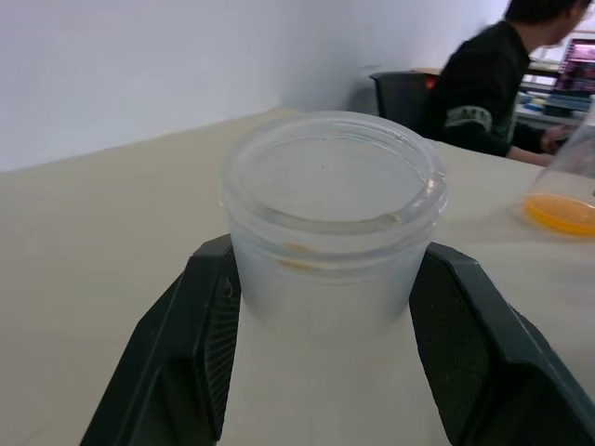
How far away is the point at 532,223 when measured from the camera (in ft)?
1.456

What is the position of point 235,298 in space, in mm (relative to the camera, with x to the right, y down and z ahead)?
(-14, 17, 83)

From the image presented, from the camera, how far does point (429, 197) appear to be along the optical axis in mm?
72

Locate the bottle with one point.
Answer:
(332, 233)

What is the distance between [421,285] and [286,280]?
33 mm

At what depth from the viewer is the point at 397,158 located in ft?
0.282

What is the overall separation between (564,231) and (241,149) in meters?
0.477

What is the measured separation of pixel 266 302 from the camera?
0.267 feet

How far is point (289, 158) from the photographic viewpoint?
89 mm

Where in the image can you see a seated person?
(497, 78)

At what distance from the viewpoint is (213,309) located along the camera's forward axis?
65 millimetres

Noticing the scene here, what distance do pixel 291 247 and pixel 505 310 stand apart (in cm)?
4.0

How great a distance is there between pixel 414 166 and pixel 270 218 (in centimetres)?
3.7

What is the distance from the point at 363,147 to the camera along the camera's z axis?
90 millimetres

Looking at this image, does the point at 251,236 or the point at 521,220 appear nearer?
the point at 251,236

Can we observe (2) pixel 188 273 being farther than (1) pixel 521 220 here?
No

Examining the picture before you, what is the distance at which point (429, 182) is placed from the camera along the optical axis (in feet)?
0.249

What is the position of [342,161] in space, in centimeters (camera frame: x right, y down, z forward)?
(1.1, -1.5, 8.9)

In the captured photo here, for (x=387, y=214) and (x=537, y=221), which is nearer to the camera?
(x=387, y=214)
